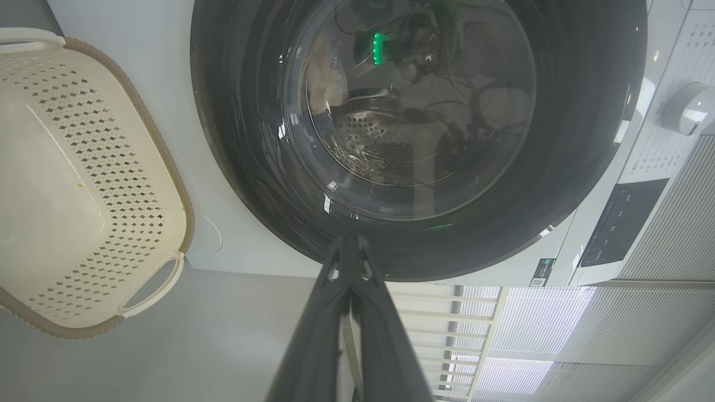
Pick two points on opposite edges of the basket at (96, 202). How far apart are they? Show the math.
Physical span ≈ 30.8 cm
Edge pixels: (96, 49), (96, 334)
Span in the image = 334 − 49 = 285 px
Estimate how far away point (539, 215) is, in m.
0.324
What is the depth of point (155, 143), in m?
0.365
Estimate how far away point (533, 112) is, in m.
0.289
